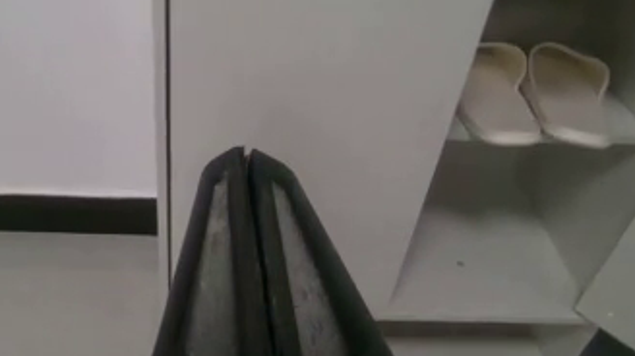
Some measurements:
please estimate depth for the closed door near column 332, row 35 19.5 in
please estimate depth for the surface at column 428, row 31 20.1 in
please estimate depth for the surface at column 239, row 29 18.8 in
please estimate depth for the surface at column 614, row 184 29.7 in
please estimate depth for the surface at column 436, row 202 35.2 in
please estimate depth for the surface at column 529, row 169 36.8 in
